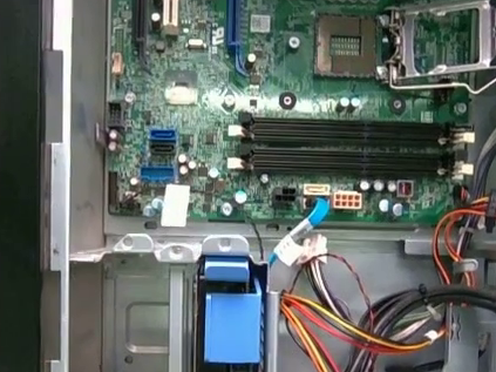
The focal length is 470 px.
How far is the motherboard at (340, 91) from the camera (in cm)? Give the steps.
Real size ≈ 24.2 cm
Opposite edges: (109, 88), (467, 93)
Apparent size = √((467 - 109)² + (93 - 88)²) = 358 px
Distance from the camera = focal length · real size / apparent size = 470 · 24.2 / 358 = 31.8 cm
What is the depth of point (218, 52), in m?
0.31
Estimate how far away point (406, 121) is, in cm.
31.1
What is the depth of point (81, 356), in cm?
26.7
